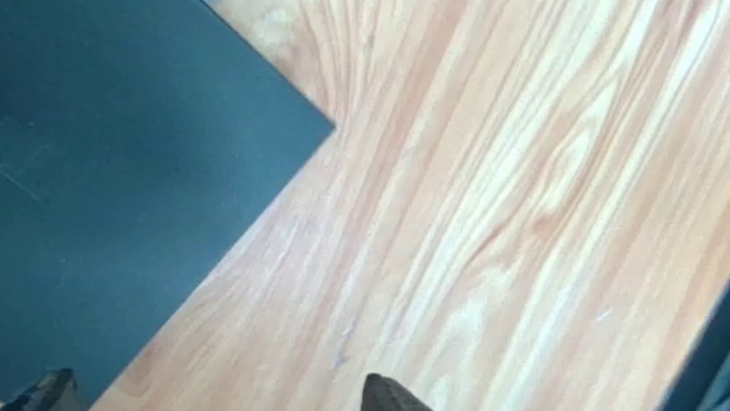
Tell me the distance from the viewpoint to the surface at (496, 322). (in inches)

Around 10.8 in.

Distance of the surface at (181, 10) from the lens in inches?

Depth: 7.4 in.

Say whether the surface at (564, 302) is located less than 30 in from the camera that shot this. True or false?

True

